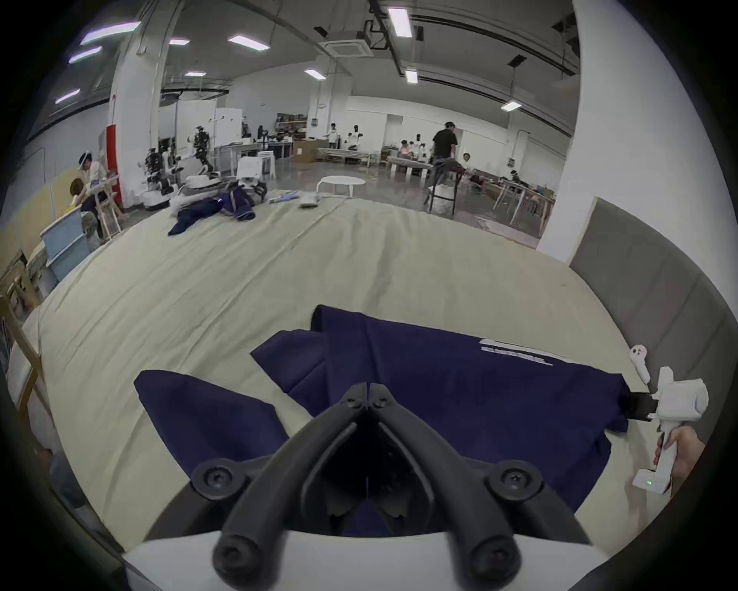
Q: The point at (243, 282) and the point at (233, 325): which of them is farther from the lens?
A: The point at (243, 282).
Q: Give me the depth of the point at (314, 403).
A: Approx. 20.7 centimeters.
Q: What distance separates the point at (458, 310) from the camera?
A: Approx. 36.9 centimeters.
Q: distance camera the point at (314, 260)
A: Approx. 42.8 centimeters.
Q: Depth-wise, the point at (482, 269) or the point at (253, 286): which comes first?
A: The point at (253, 286).
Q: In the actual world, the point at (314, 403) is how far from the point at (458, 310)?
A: Approx. 28.3 centimeters.
